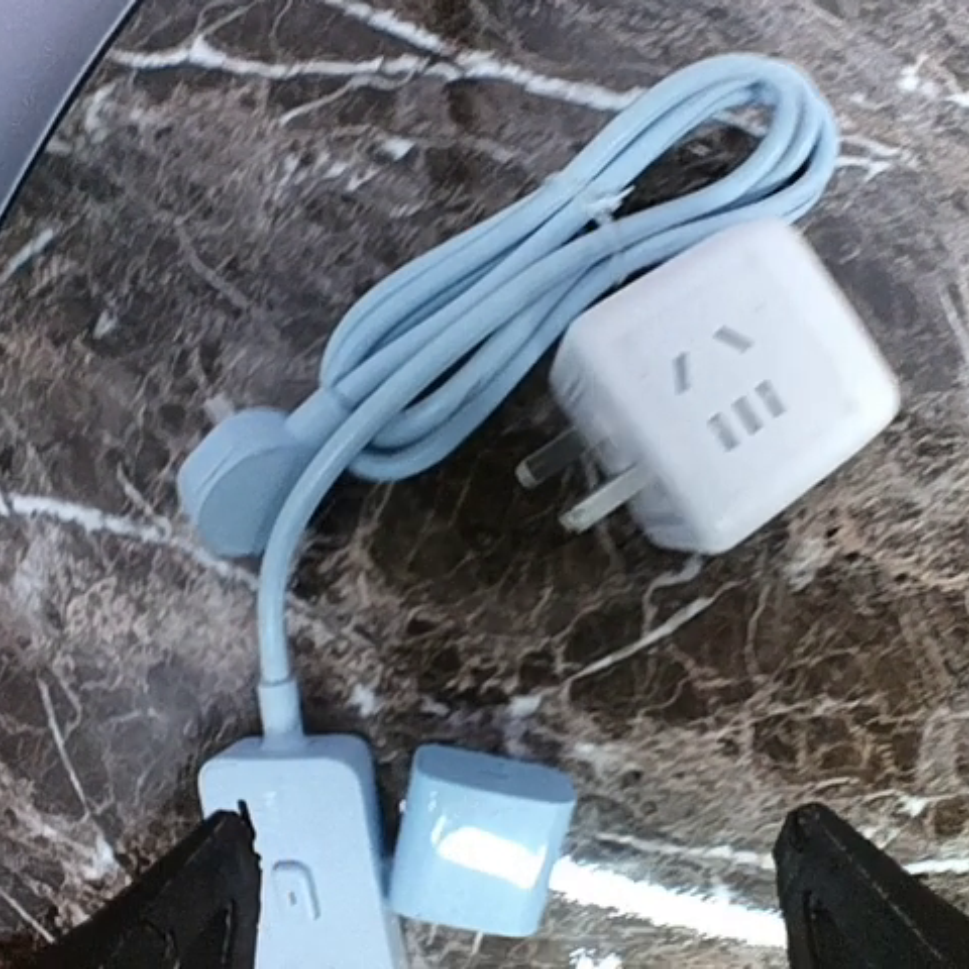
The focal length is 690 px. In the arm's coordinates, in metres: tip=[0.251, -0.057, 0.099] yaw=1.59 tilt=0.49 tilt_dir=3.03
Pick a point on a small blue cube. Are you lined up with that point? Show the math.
Small blue cube: at (481, 838)
Going straight down, the gripper lands at: (503, 707)
Error right in the image ≈ -0.008 m
Error up in the image ≈ -0.028 m
Image right, in the arm's axes = (cos(yaw), sin(yaw)) = (cos(1.59), sin(1.59)) = (-0.019, 1.000)
Image up, in the arm's axes = (-sin(yaw), cos(yaw)) = (-1.000, -0.019)
Move = error right × image right + error up × image up = -0.008 × (-0.019, 1.000) + (-0.028) × (-1.000, -0.019) = (0.028, -0.007) m
Goal = tip + move = (0.251, -0.057) + (0.028, -0.007) = (0.279, -0.064) m
Length of the move = √(0.028² + (-0.007)²) = 0.029 m
Lined up (within 0.02 m)? 0.029 ≥ 0.02, so no
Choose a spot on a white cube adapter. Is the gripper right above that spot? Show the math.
White cube adapter: at (721, 404)
Going straight down, the gripper lands at: (503, 707)
Error right in the image ≈ 0.041 m
Error up in the image ≈ 0.071 m
Image right, in the arm's axes = (cos(yaw), sin(yaw)) = (cos(1.59), sin(1.59)) = (-0.019, 1.000)
Image up, in the arm's axes = (-sin(yaw), cos(yaw)) = (-1.000, -0.019)
Move = error right × image right + error up × image up = 0.041 × (-0.019, 1.000) + 0.071 × (-1.000, -0.019) = (-0.072, 0.040) m
Goal = tip + move = (0.251, -0.057) + (-0.072, 0.040) = (0.179, -0.017) m
Length of the move = √((-0.072)² + 0.040²) = 0.082 m
Lined up (within 0.02 m)? 0.082 ≥ 0.02, so no
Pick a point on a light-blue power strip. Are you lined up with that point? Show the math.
Light-blue power strip: at (297, 848)
Going straight down, the gripper lands at: (503, 707)
Error right in the image ≈ -0.054 m
Error up in the image ≈ -0.032 m
Image right, in the arm's axes = (cos(yaw), sin(yaw)) = (cos(1.59), sin(1.59)) = (-0.019, 1.000)
Image up, in the arm's axes = (-sin(yaw), cos(yaw)) = (-1.000, -0.019)
Move = error right × image right + error up × image up = -0.054 × (-0.019, 1.000) + (-0.032) × (-1.000, -0.019) = (0.033, -0.053) m
Goal = tip + move = (0.251, -0.057) + (0.033, -0.053) = (0.284, -0.110) m
Length of the move = √(0.033² + (-0.053)²) = 0.062 m
Lined up (within 0.02 m)? 0.062 ≥ 0.02, so no
